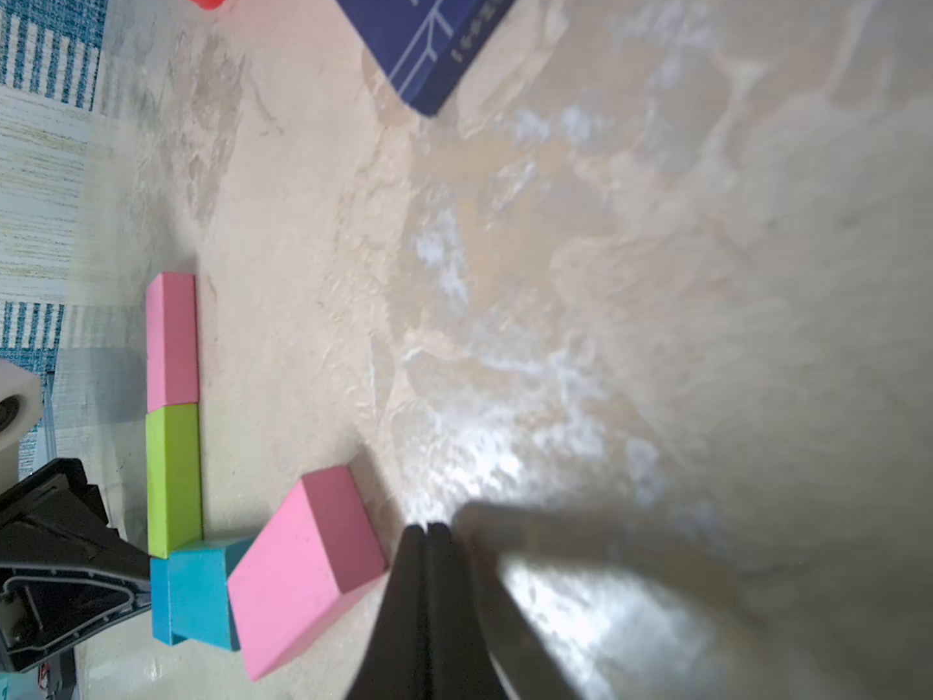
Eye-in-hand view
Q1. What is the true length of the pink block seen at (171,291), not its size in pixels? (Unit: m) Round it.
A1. About 0.06 m

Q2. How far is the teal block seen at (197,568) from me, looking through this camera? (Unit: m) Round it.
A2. About 0.16 m

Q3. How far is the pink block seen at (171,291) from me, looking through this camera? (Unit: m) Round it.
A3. About 0.21 m

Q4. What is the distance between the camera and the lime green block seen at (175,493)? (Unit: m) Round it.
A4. About 0.19 m

